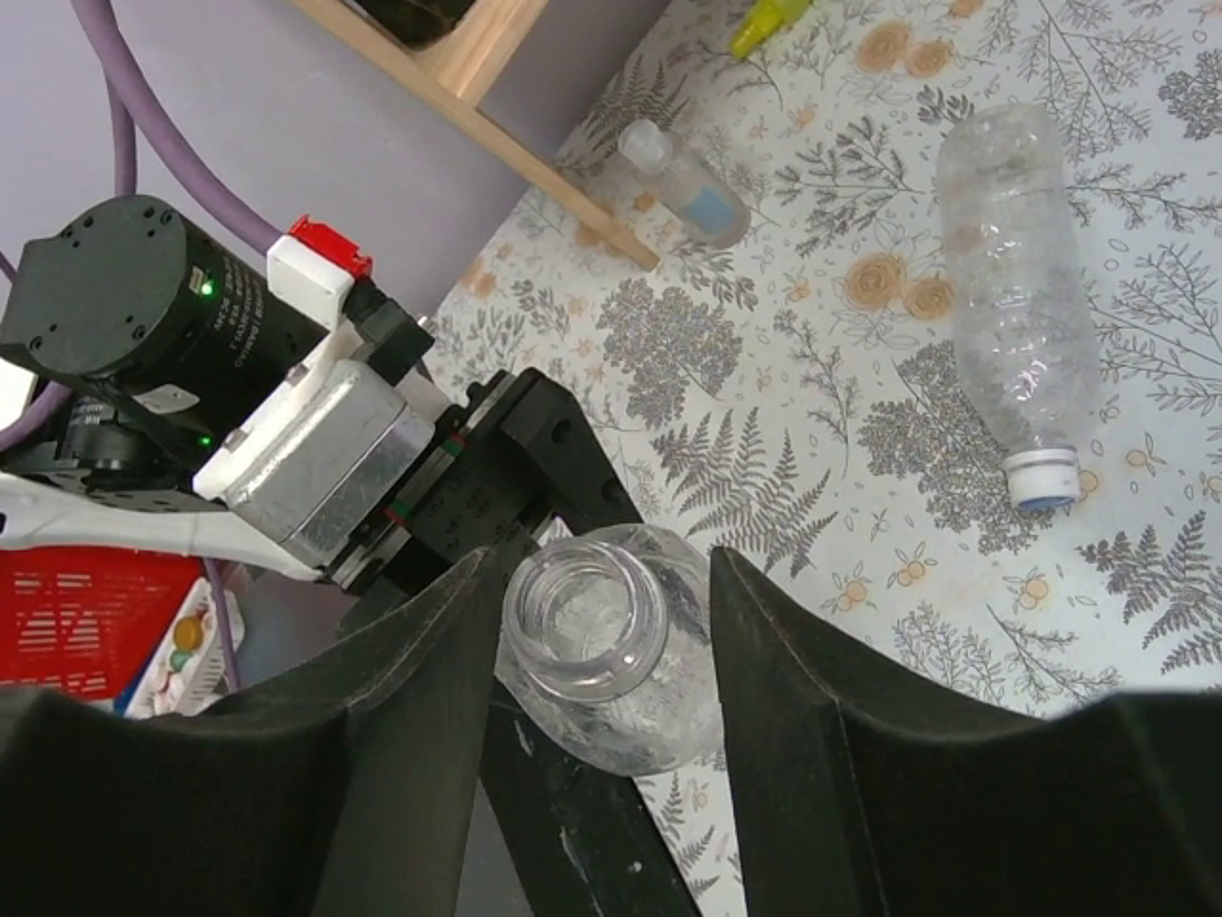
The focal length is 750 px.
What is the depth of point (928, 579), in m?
0.412
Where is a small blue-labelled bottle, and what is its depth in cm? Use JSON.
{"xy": [684, 186], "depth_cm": 50.9}
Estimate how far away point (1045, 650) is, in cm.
36.9
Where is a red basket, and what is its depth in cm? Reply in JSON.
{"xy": [77, 621], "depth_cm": 91.1}
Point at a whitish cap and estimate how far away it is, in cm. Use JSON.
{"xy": [1045, 478], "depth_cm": 34.9}
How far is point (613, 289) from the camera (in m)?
0.632
